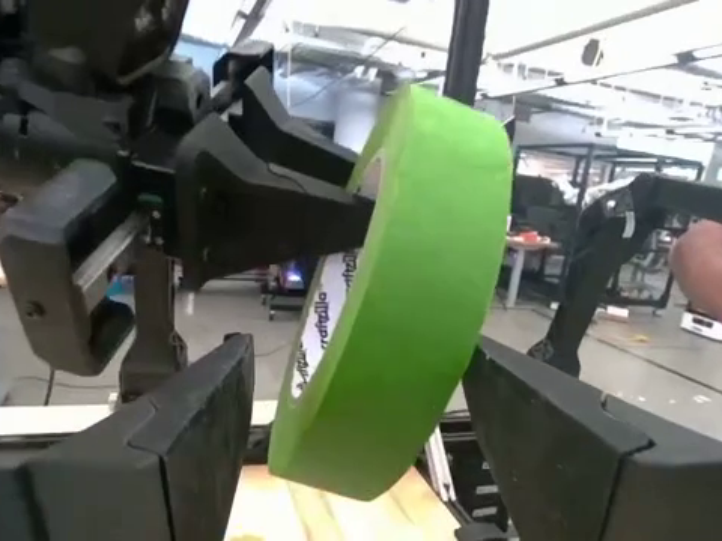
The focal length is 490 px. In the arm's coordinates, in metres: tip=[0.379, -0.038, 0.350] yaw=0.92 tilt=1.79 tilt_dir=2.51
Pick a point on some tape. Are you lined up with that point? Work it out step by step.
Tape: at (412, 286)
Spot straight below the gripper: (363, 359)
Gap right in the image ≈ 0.005 m
Gap up in the image ≈ -0.015 m (as if seen from straight overhead; perspective puts the point's pixel above the landing spot)
Image right, in the arm's axes = (cos(yaw), sin(yaw)) = (cos(0.92), sin(0.92)) = (0.606, 0.796)
Image up, in the arm's axes = (-sin(yaw), cos(yaw)) = (-0.796, 0.606)
Move = gap right * image right + gap up * image up = 0.005 * (0.606, 0.796) + (-0.015) * (-0.796, 0.606) = (0.015, -0.005) m
New position = tip + move = (0.379, -0.038) + (0.015, -0.005) = (0.394, -0.043) m
Length of the move = sqrt(0.015^2 + (-0.005)^2) = 0.016 m
Lined up (within 0.02 m)? 0.016 < 0.02, so yes
